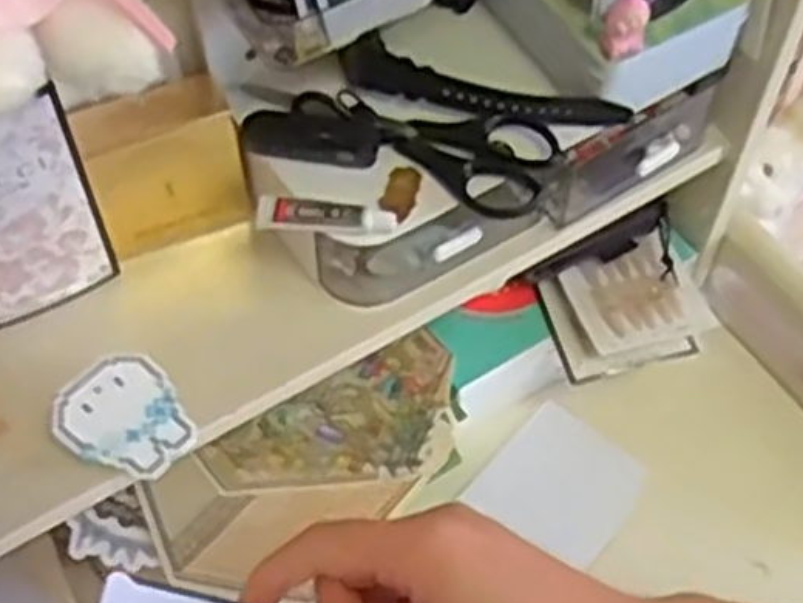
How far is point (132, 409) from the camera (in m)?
0.544
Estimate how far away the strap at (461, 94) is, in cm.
55.7
